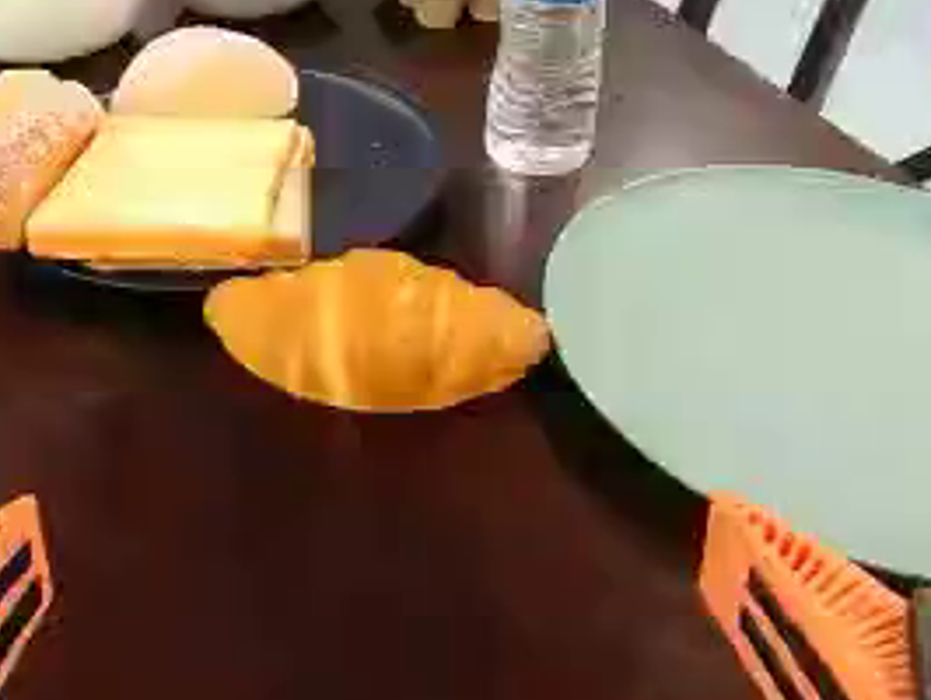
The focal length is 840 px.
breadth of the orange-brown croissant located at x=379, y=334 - 0.065 meters
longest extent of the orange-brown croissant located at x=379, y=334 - 0.136 meters
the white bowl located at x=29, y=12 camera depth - 0.552 meters
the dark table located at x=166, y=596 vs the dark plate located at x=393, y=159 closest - the dark table
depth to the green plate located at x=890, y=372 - 0.341 meters
